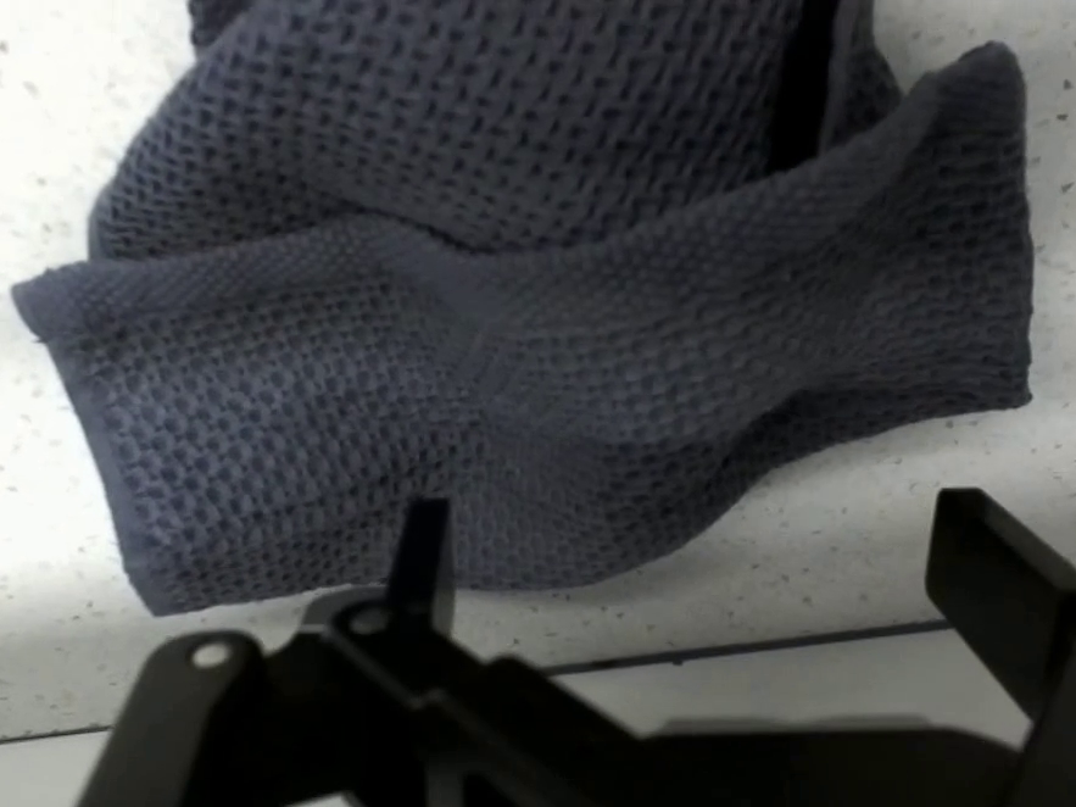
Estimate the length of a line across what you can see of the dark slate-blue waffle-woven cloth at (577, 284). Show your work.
Physical span ~ 22.1 cm
Opposite edges: (23, 316), (1033, 258)
Apparent span = sqrt((1033 - 23)**2 + (316 - 258)**2) = 1012 px
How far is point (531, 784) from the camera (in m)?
0.08
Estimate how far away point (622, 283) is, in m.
0.16
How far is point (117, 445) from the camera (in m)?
0.20
